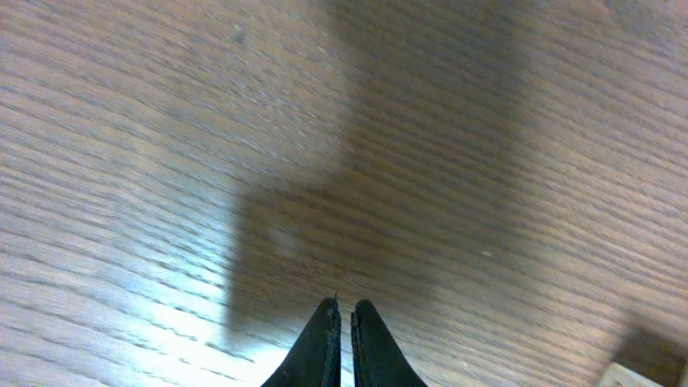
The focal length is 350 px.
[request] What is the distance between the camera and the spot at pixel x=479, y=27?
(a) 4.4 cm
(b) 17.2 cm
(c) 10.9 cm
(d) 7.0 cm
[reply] c
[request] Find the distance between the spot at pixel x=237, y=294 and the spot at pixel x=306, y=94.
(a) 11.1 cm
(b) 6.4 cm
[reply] b
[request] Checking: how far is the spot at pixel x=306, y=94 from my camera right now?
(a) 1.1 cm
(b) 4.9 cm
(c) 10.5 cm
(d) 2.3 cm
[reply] c
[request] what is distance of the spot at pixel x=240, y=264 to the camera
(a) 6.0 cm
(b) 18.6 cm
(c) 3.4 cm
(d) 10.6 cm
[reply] d
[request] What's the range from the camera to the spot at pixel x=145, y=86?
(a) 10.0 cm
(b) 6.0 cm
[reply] a
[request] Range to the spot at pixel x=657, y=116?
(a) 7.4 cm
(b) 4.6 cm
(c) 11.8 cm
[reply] c
